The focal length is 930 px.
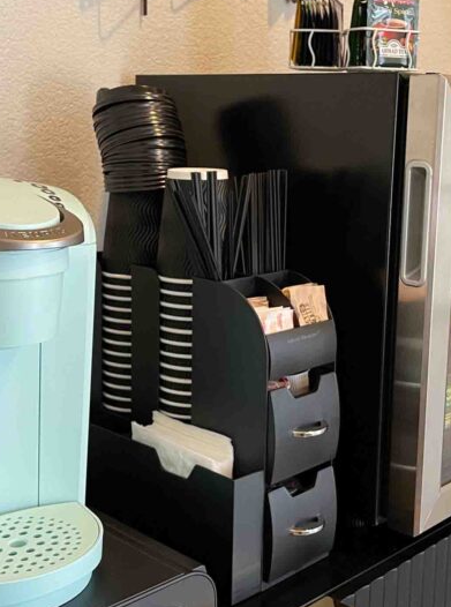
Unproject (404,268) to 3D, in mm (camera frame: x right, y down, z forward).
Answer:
(228, -45, 1174)

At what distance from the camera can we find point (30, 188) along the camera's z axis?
97 centimetres

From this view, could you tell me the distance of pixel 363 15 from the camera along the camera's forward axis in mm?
1288

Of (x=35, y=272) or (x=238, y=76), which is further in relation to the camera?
(x=238, y=76)

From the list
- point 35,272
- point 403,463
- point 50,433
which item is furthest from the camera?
point 403,463

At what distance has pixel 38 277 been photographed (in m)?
0.87

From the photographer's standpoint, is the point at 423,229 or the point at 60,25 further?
the point at 60,25

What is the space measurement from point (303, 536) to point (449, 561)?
27 centimetres

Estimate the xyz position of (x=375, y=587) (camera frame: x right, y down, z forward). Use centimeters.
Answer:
(19, 35, 116)

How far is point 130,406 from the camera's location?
127cm

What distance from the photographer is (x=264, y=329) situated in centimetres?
107

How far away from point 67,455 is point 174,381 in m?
0.19

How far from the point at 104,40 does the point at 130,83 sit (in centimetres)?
9

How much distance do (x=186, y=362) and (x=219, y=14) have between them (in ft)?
2.36

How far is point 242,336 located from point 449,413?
1.41ft

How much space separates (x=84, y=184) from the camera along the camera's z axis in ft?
4.79

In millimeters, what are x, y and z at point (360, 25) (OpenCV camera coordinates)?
(191, -392, 1297)

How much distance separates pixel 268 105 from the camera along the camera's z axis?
4.17 ft

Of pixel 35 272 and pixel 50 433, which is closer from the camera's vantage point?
pixel 35 272

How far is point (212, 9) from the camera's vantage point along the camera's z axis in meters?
1.58

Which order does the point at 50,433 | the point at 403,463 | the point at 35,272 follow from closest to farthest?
the point at 35,272 → the point at 50,433 → the point at 403,463

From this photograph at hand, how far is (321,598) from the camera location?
1.10 meters

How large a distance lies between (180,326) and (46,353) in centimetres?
21
